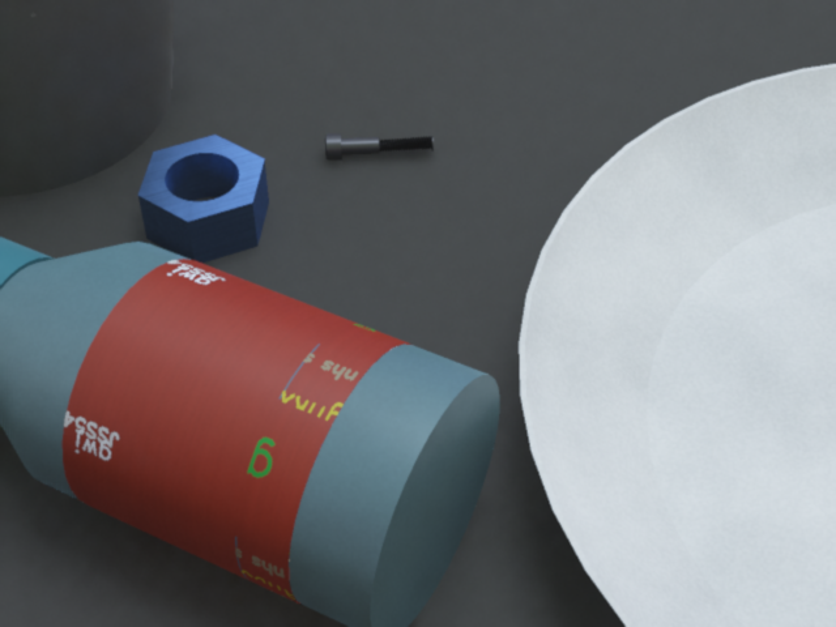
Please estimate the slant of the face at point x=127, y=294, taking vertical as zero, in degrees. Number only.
87
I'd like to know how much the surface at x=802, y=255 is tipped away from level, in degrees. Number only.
0
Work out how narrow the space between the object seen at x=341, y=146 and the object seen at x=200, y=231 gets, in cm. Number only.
1.9
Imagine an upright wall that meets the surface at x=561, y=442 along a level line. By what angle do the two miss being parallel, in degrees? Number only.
51
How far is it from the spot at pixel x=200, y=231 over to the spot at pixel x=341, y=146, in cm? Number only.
4.6
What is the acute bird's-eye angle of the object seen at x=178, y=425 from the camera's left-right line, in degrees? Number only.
28
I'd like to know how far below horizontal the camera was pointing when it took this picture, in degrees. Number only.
47
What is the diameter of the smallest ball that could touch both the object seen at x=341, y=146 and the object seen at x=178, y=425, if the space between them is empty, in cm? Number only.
7.1
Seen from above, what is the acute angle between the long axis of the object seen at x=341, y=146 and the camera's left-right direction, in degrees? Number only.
3
